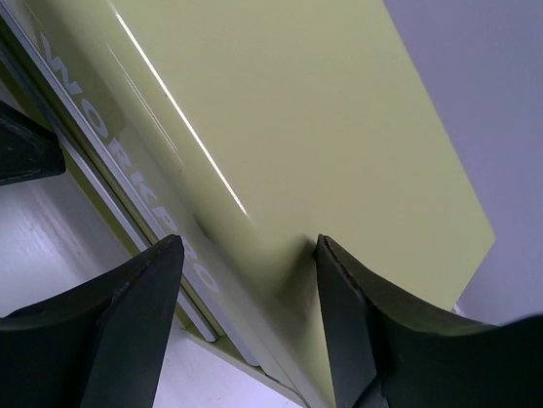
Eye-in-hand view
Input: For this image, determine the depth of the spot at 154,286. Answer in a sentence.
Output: In this image, the depth of the spot at 154,286 is roughly 11.2 centimetres.
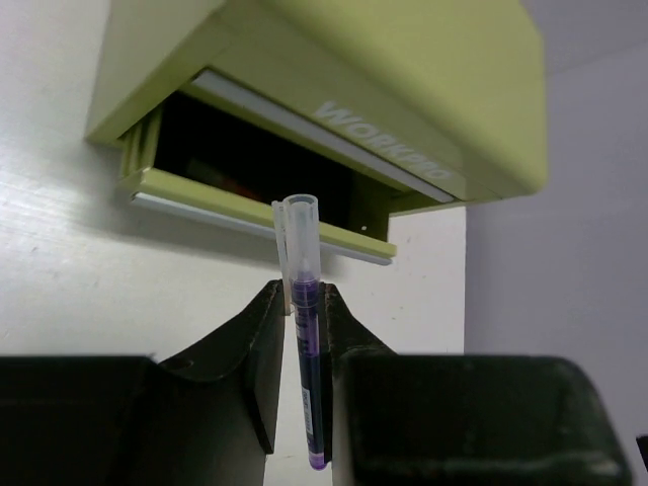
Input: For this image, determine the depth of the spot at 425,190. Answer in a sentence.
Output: In this image, the depth of the spot at 425,190 is roughly 33.0 centimetres.
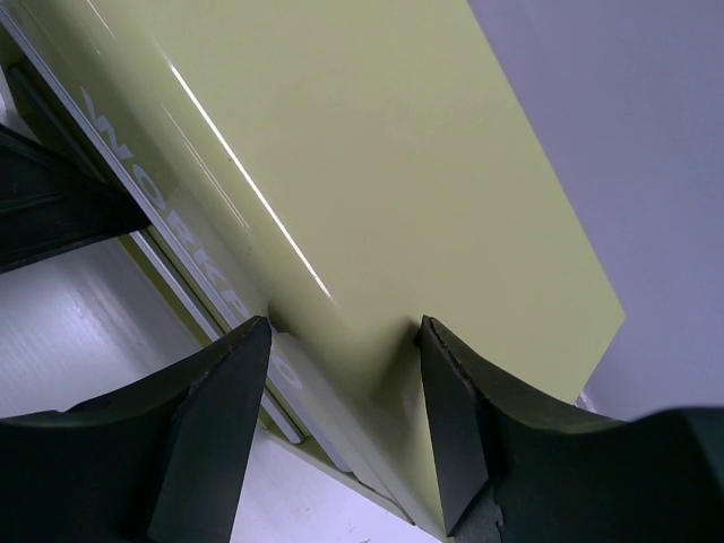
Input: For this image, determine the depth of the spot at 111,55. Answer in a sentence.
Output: In this image, the depth of the spot at 111,55 is roughly 11.5 centimetres.
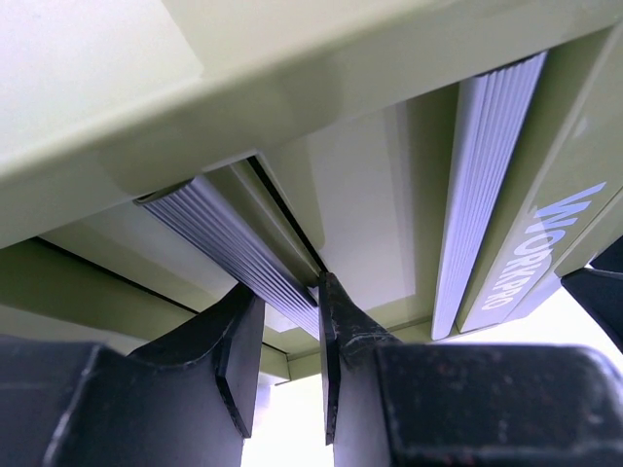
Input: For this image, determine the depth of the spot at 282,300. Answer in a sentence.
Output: In this image, the depth of the spot at 282,300 is roughly 12.6 centimetres.
